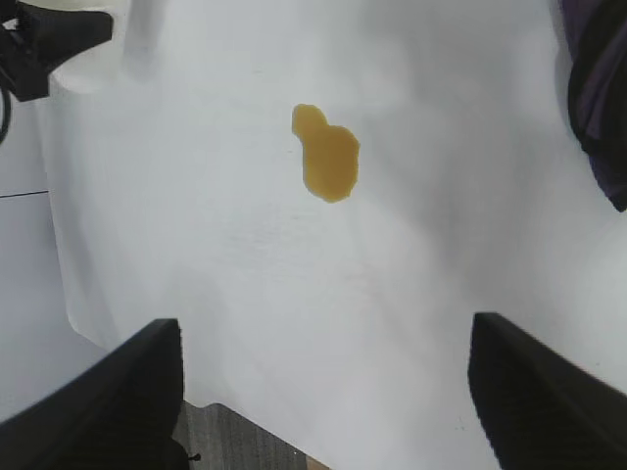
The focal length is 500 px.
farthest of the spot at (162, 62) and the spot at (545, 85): spot at (162, 62)
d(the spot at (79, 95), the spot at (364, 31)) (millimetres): 417
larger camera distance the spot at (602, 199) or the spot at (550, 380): spot at (602, 199)
